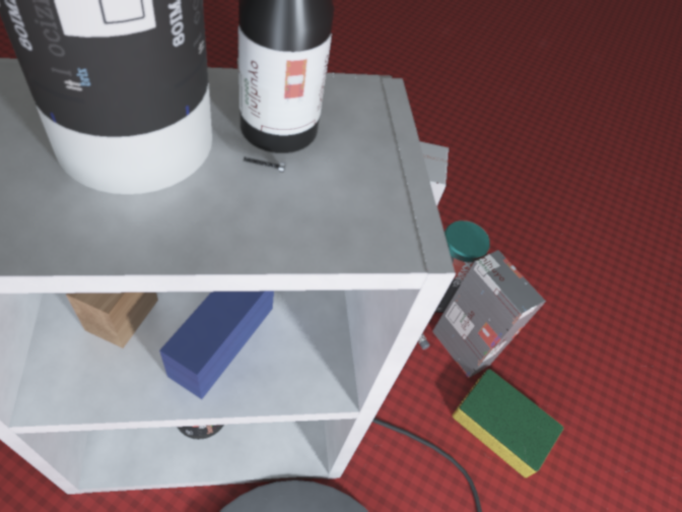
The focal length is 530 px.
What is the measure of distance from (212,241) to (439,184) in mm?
285

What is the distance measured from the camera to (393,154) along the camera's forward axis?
12.98 inches

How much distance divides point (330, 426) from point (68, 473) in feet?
0.911

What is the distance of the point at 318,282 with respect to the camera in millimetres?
277

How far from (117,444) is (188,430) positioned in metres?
0.087

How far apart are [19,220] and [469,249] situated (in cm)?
52.5

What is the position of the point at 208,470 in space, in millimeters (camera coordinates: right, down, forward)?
(-150, 243, 600)

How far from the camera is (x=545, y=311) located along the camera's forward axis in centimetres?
81.4

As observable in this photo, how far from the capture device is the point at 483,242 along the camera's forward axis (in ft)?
2.254

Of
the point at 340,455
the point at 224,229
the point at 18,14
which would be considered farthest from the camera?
the point at 340,455

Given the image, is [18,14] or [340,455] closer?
[18,14]

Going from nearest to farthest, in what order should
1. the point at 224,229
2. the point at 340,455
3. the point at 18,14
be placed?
1. the point at 18,14
2. the point at 224,229
3. the point at 340,455

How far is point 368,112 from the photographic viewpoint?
1.149 ft

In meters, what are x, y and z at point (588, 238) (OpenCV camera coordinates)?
(0.415, -0.030, 0.915)

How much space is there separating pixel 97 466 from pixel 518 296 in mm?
506

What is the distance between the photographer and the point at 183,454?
60.6 centimetres

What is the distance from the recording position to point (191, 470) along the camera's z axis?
597mm

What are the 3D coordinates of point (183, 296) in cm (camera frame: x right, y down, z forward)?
(-14.6, 3.7, 48.8)

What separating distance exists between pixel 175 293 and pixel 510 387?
0.445 metres

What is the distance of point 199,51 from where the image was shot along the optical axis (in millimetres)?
253

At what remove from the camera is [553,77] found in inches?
46.55
